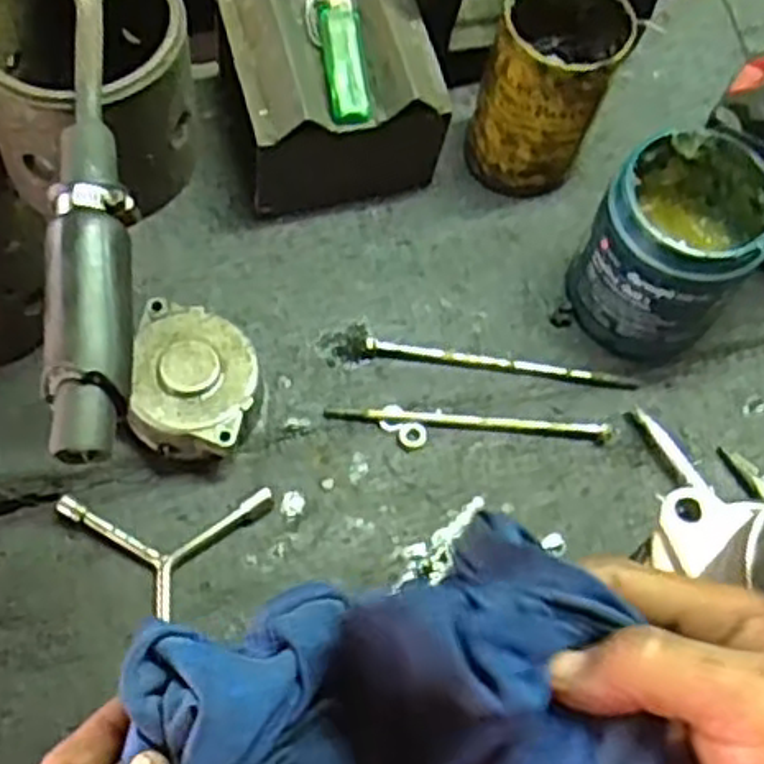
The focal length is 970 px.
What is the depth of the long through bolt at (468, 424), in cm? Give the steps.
Edge pixels: (322, 413), (612, 435)
True size ≈ 17.1 cm
Size in the image = sqrt((612 - 322)^2 + (435 - 413)^2) = 291 px
Distance from the camera = focal length * true size / size in the image = 970 * 17.1 / 291 = 57.0 cm
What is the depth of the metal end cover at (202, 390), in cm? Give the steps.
Edge pixels: (191, 306), (191, 461)
True size ≈ 8.9 cm
Size in the image = 461 - 306 = 155 px
Distance from the camera = focal length * true size / size in the image = 970 * 8.9 / 155 = 55.7 cm
